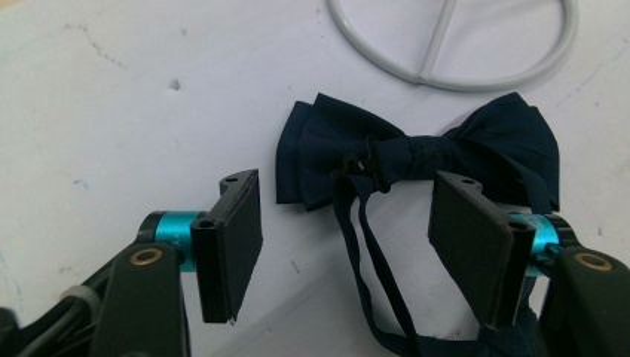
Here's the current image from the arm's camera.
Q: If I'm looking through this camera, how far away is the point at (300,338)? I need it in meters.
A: 0.116m
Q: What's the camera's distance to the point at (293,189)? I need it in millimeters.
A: 129mm
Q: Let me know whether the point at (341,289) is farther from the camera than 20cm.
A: Nope
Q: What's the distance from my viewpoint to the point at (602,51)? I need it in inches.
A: 6.7in
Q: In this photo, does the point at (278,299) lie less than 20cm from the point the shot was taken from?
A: Yep
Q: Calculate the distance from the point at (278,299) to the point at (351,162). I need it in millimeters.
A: 58mm
